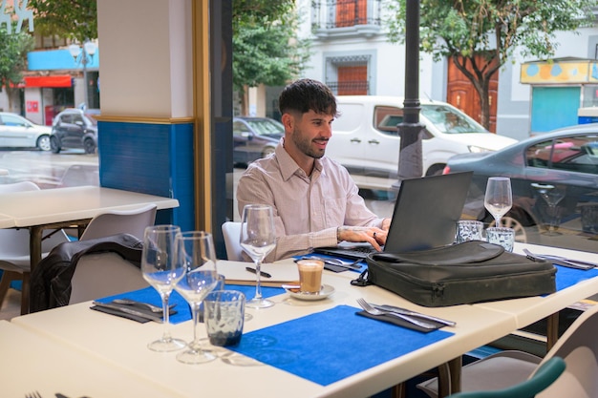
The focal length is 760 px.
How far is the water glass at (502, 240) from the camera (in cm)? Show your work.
Opposite edges: (486, 239), (515, 239)
Real size ≈ 10.6 cm
Apparent size = 515 - 486 = 29 px
Depth = focal length · real size / apparent size = 760 · 10.6 / 29 = 277.8 cm
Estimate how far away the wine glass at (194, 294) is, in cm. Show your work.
Opposite edges: (198, 230), (194, 364)
Real size ≈ 30.4 cm
Apparent size = √((198 - 194)² + (364 - 230)²) = 134 px
Depth = focal length · real size / apparent size = 760 · 30.4 / 134 = 172.4 cm
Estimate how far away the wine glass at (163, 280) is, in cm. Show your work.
Opposite edges: (163, 225), (164, 351)
Real size ≈ 28.6 cm
Apparent size = √((164 - 163)² + (351 - 225)²) = 126 px
Depth = focal length · real size / apparent size = 760 · 28.6 / 126 = 172.5 cm
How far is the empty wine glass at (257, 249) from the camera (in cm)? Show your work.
Opposite edges: (257, 204), (257, 308)
Real size ≈ 29.4 cm
Apparent size = 308 - 204 = 104 px
Depth = focal length · real size / apparent size = 760 · 29.4 / 104 = 214.8 cm
